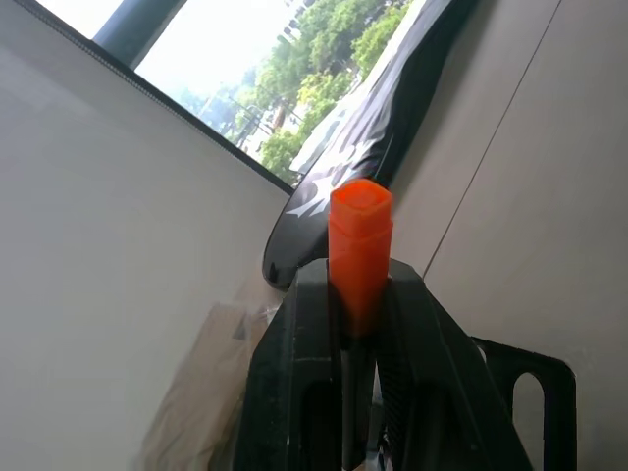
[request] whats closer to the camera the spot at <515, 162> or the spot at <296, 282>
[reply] The spot at <296, 282>.
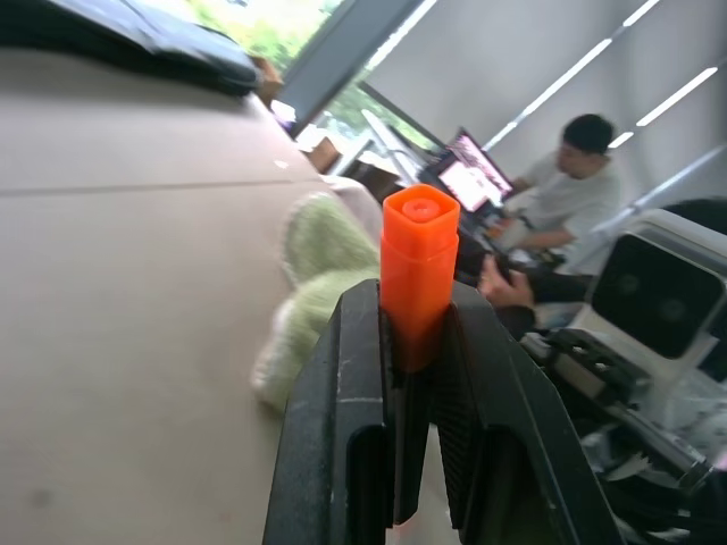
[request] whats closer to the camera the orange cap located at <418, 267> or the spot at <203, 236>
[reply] The orange cap located at <418, 267>.
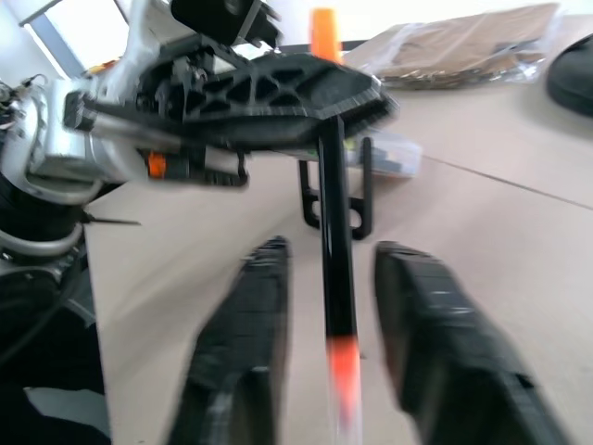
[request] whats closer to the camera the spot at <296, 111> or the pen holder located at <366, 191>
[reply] The spot at <296, 111>.
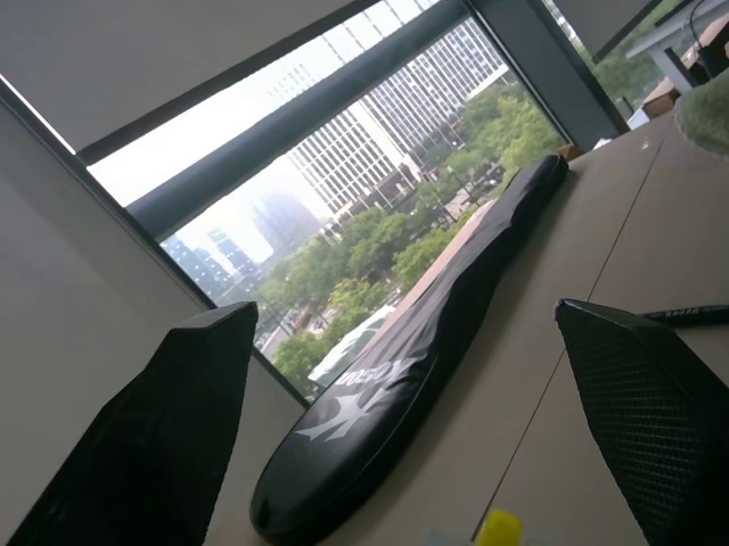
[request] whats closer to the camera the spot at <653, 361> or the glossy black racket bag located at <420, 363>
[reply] The spot at <653, 361>.
